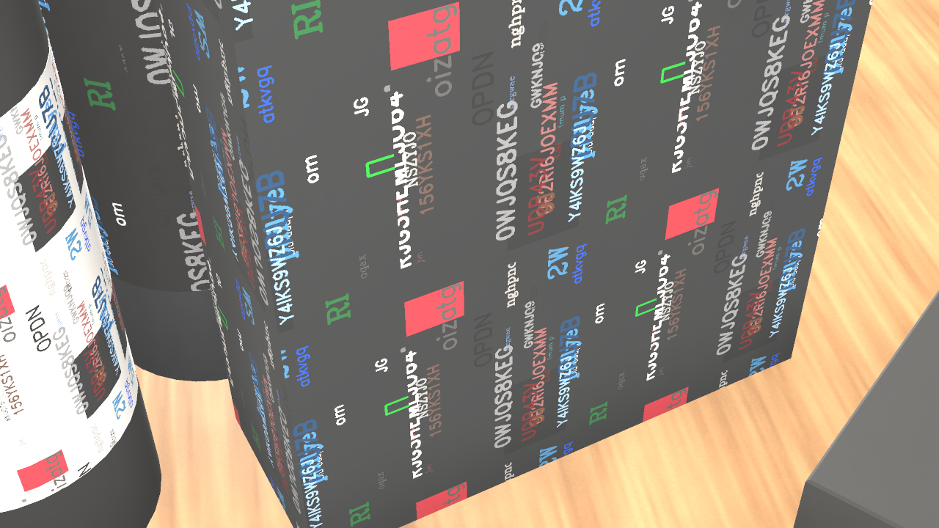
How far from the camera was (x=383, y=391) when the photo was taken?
12.95 inches

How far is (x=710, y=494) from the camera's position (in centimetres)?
37.8

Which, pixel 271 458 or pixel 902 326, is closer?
pixel 271 458

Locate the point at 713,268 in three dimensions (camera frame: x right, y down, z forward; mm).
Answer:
(71, 1, 368)

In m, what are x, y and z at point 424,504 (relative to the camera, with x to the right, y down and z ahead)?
(-0.013, 0.070, 0.368)

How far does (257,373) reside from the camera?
1.118ft

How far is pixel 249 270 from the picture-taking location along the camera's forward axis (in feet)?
0.999

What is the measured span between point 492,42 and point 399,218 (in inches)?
1.86

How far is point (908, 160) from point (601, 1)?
261mm

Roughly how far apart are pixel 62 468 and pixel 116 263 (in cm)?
8.1

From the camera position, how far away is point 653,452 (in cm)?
39.0

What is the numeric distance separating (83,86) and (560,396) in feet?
0.522

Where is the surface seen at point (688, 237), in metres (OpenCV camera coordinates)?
(0.061, -0.007, 0.353)

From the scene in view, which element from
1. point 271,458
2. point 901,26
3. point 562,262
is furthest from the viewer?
point 901,26

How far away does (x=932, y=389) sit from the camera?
374 millimetres

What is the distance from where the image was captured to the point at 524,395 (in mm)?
360

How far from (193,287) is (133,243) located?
0.022 m

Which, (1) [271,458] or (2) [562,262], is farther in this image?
(1) [271,458]

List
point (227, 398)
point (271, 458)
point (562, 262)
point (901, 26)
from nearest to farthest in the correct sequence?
point (562, 262)
point (271, 458)
point (227, 398)
point (901, 26)

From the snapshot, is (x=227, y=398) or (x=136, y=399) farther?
(x=227, y=398)

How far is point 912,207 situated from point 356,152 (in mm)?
280

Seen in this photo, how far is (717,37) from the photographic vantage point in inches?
12.23

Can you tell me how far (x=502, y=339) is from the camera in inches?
13.39
